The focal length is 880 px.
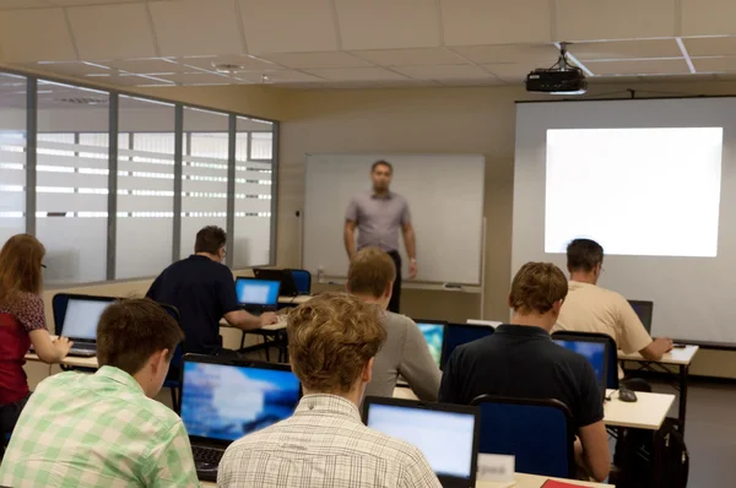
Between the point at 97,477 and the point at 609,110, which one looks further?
the point at 609,110

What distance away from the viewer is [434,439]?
2549 millimetres

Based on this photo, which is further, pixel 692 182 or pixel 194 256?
pixel 692 182

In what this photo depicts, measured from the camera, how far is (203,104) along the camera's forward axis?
29.9 feet

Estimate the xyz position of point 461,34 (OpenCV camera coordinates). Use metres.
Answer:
(0.62, -1.38, 5.79)

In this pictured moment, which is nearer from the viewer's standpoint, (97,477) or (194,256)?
(97,477)

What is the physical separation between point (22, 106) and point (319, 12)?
265 cm

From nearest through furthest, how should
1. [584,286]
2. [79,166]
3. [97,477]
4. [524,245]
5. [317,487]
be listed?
[317,487], [97,477], [584,286], [79,166], [524,245]

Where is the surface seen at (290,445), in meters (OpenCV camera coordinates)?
(-0.15, 0.38, 1.64)

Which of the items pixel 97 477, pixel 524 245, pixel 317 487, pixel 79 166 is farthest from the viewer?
pixel 524 245

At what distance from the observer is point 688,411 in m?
7.43

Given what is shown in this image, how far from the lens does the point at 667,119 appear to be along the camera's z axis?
8.41 meters

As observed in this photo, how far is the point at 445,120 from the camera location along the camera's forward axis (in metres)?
9.77

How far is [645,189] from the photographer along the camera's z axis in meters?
8.59

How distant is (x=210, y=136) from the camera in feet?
31.0

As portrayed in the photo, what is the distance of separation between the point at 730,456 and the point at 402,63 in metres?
3.70

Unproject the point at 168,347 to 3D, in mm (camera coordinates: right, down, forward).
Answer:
(-519, 270, 2283)

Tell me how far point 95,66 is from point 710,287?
19.4 ft

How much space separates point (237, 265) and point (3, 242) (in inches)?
138

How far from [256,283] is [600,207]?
349cm

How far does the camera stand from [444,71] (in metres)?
7.21

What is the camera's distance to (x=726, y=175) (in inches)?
324

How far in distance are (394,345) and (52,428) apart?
1668mm
